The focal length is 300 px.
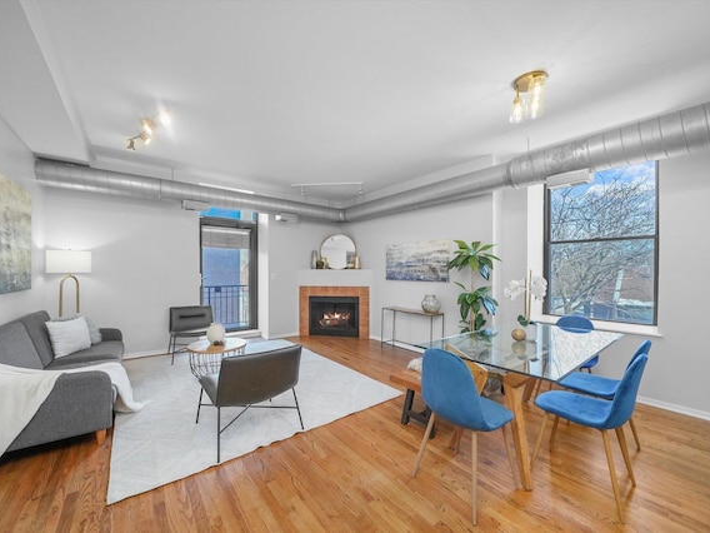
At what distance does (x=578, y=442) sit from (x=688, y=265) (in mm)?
2024

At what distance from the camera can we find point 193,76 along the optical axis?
2243 mm

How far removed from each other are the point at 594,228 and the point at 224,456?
459cm

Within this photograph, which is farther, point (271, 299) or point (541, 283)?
point (271, 299)

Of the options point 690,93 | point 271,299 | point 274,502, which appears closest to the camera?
point 274,502

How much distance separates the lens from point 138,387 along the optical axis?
3273 millimetres

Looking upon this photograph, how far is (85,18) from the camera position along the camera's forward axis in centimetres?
170

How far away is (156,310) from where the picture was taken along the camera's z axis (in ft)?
14.9

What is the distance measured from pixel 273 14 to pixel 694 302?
420cm

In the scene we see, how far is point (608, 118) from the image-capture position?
114 inches

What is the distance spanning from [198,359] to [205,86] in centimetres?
353

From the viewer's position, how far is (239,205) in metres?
4.64

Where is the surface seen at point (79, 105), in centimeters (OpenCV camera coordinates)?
(-247, -144, 264)

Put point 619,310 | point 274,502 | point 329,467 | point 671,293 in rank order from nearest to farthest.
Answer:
point 274,502 < point 329,467 < point 671,293 < point 619,310

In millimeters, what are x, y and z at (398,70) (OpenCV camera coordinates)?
(312, -1429, 2190)

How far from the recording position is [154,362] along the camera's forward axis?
4160 millimetres

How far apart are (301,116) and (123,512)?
3.14 metres

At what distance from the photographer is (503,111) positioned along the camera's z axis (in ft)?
9.09

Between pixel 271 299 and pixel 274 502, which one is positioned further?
pixel 271 299

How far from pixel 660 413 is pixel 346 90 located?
411cm

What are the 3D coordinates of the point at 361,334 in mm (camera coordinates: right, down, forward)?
(125, 1316, 5784)

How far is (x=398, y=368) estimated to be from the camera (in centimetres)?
407

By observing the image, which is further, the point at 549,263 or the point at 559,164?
the point at 549,263
